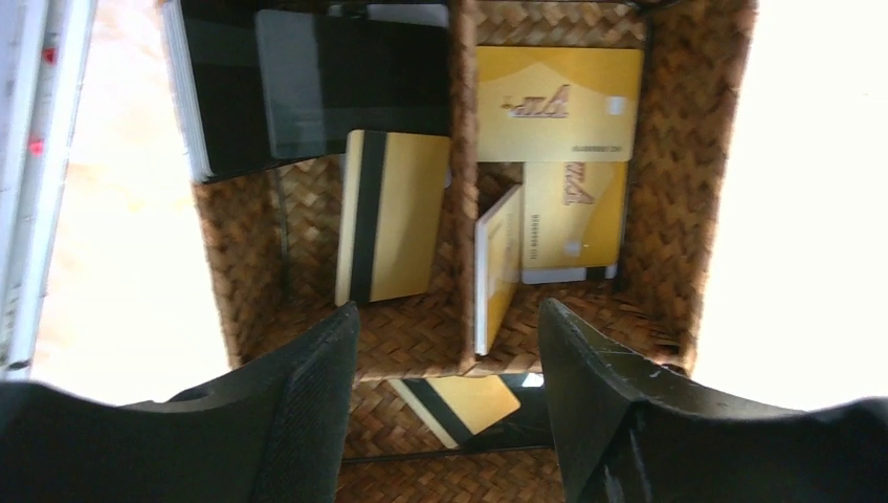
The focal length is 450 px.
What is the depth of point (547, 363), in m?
0.134
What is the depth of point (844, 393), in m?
0.305
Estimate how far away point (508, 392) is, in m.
0.280
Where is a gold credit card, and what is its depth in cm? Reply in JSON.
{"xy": [396, 161], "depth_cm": 21.6}
